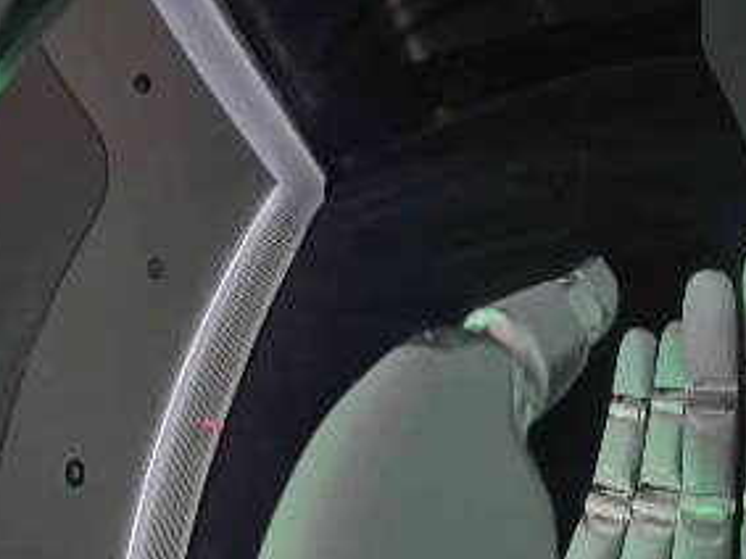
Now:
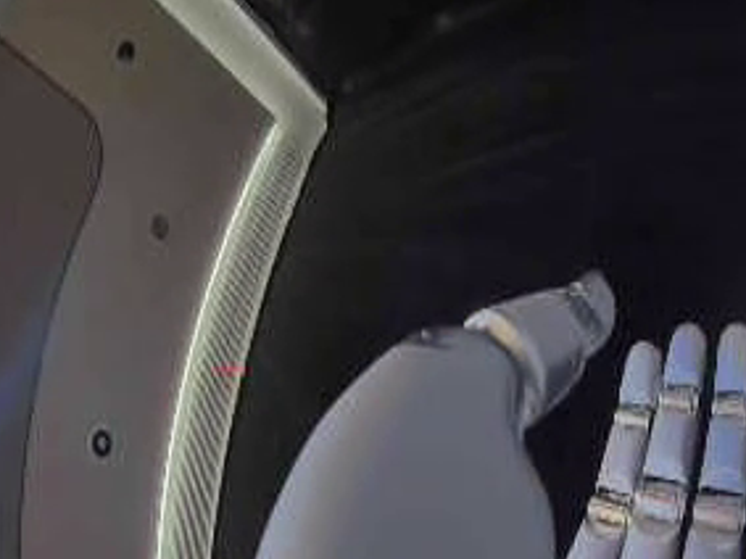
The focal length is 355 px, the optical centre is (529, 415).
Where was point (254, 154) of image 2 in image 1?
[253, 212]
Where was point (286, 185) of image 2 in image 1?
[280, 250]
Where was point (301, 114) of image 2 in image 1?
[301, 183]
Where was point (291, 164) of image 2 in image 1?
[287, 230]
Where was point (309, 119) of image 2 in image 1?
[308, 189]
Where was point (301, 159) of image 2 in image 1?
[297, 227]
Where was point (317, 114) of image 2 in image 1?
[316, 185]
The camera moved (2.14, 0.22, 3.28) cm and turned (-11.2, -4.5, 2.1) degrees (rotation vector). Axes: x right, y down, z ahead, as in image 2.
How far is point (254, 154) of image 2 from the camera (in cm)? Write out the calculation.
In image 1: (253, 212)
Lens distortion: too large to triangulate
Depth ≈ 110.3 cm
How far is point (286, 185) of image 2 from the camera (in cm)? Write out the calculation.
In image 1: (280, 250)
Lens distortion: too large to triangulate
Depth ≈ 130.3 cm
